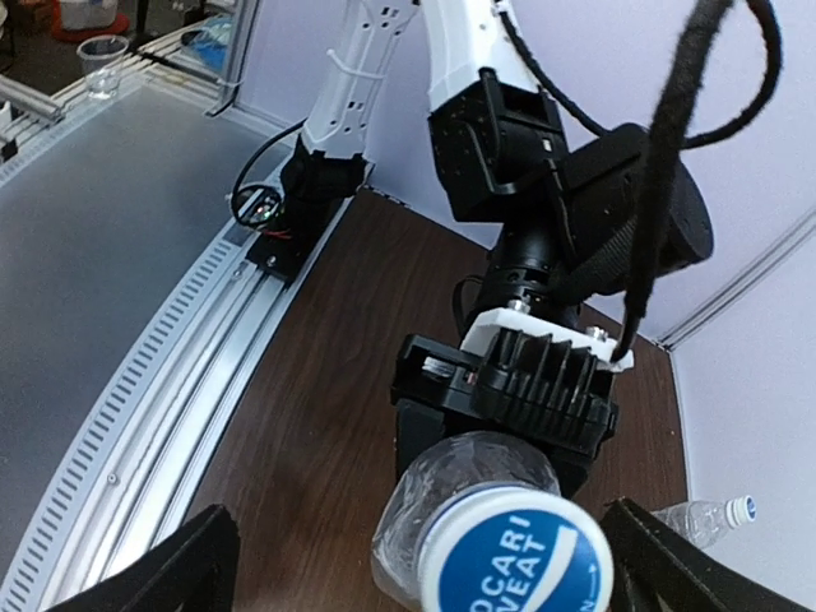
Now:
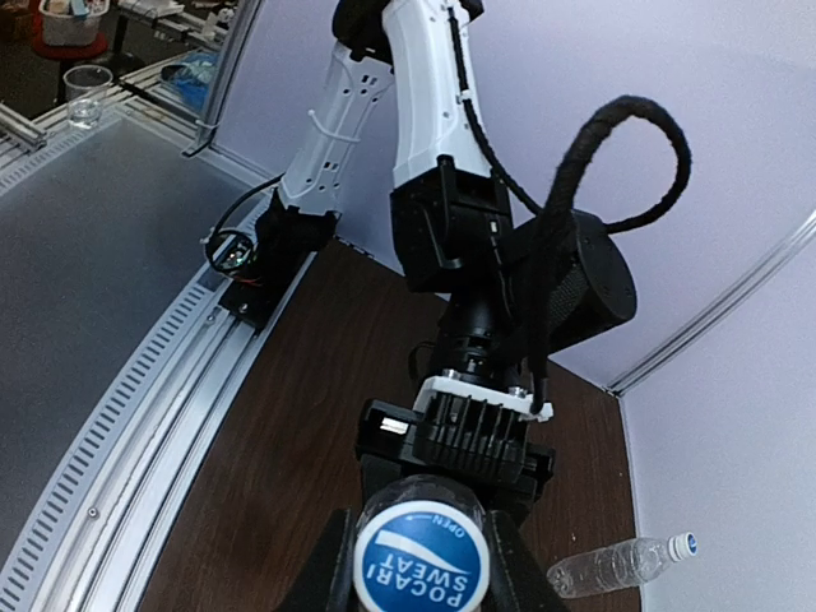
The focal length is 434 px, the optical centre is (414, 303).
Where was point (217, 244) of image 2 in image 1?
[243, 199]
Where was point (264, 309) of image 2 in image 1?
[294, 261]
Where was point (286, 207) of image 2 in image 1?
[310, 152]
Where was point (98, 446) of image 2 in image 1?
[118, 412]
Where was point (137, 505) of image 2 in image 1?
[158, 469]
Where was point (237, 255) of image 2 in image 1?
[265, 209]
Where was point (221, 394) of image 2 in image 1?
[248, 351]
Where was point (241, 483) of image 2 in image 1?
[269, 444]
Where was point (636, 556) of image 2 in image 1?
[691, 521]
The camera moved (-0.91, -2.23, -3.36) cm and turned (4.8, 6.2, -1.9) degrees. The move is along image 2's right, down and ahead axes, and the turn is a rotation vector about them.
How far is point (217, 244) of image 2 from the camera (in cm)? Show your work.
Same point in image 1: (243, 199)
Lens distortion: too large to triangulate
Depth by eye: about 57.7 cm
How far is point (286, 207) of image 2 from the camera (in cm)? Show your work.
Same point in image 1: (310, 152)
Lens distortion: too large to triangulate
Depth by eye: about 47.2 cm
